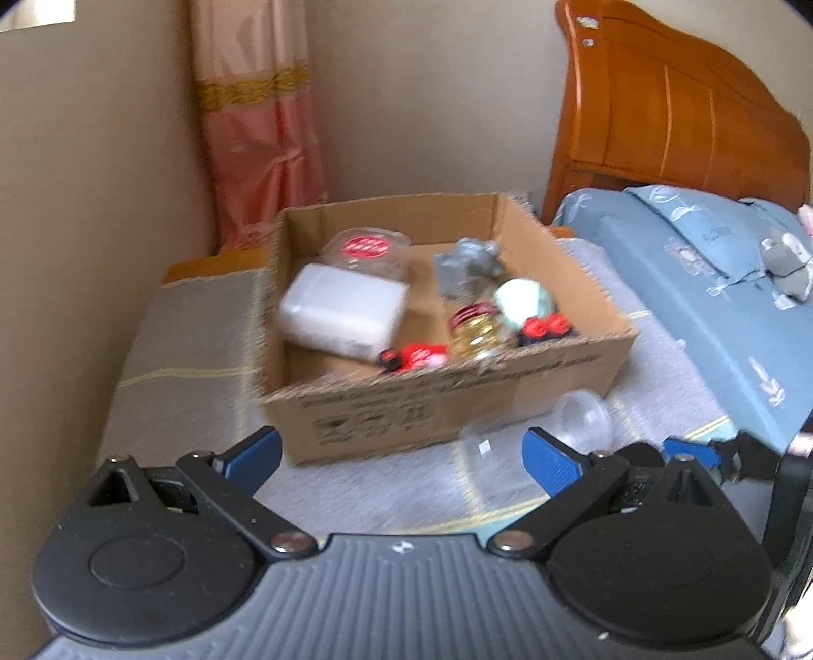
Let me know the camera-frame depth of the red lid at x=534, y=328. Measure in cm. 27.3
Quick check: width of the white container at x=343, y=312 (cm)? 8.5
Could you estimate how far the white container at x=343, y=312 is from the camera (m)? 0.261
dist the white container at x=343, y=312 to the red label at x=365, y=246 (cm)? 9.8
